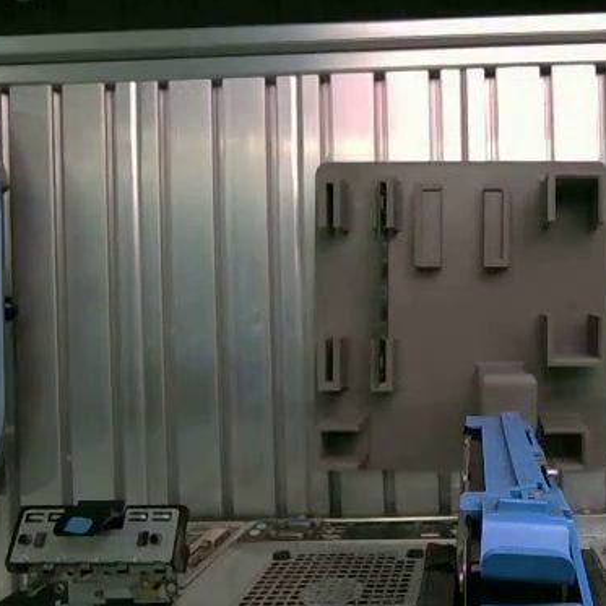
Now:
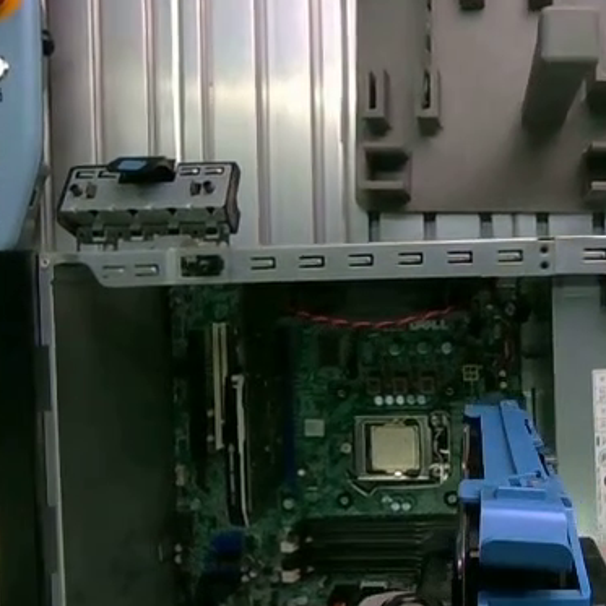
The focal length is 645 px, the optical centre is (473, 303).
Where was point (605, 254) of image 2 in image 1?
out of view
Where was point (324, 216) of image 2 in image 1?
[284, 471]
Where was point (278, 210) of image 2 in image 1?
[239, 464]
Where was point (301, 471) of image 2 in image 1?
out of view
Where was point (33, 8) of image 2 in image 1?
out of view
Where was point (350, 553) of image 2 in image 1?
out of view
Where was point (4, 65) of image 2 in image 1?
out of view
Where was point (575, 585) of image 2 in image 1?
on the gripper
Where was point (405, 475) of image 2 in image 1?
out of view
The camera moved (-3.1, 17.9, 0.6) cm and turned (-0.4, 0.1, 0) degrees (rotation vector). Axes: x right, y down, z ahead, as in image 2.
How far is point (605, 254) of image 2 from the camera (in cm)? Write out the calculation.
In image 1: out of view, so can't triangulate
Estimated depth ≈ 28.2 cm
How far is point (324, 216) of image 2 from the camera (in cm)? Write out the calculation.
In image 1: (284, 471)
Lens distortion: small
Without the rotation = (284, 471) rotated by (0.4, -0.1, 0) degrees = (283, 466)
Disparity in y = 466 - 216 = 250 px
Pixels from centre = 466 - 303 = 163 px
Depth = (focal length · move down - pixels from centre · move ahead) / disparity = (645 · 17.9 - 163 · 0.6) / 250 = (11545.5 - 97.8) / 250 = 11447.7 / 250 = 45.8 cm
